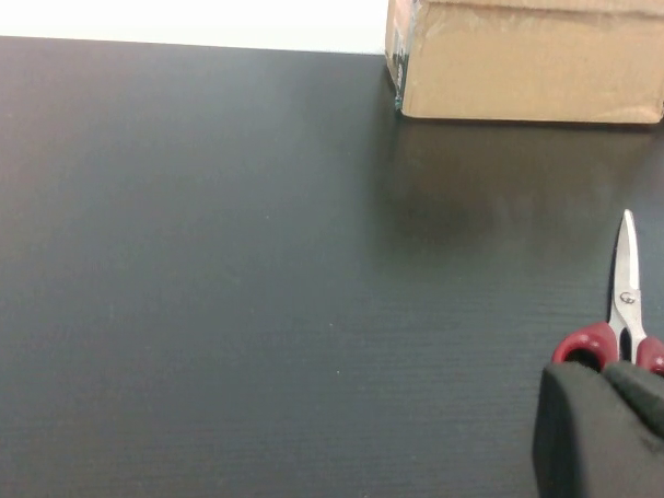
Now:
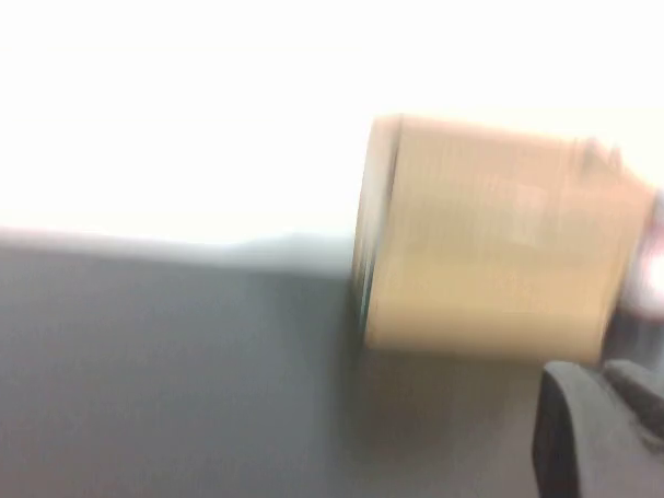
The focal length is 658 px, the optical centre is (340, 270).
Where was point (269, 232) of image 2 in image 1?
[288, 4]
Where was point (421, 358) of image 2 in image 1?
[461, 135]
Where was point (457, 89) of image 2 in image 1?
out of view
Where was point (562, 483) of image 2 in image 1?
on the gripper
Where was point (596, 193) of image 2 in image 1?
out of view
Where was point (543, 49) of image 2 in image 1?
out of view
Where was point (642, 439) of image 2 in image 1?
on the gripper
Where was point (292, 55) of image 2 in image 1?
out of view
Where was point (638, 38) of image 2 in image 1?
out of view
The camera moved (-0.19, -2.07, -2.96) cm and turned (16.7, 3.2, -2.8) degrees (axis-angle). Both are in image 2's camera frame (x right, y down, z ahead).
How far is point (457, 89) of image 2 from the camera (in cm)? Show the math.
Match in image 1: out of view, so can't triangulate
Estimated depth ≈ 60.9 cm
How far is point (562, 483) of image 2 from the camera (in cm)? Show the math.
Match in image 1: it moves with the camera, so can't triangulate
Estimated depth ≈ 10.0 cm
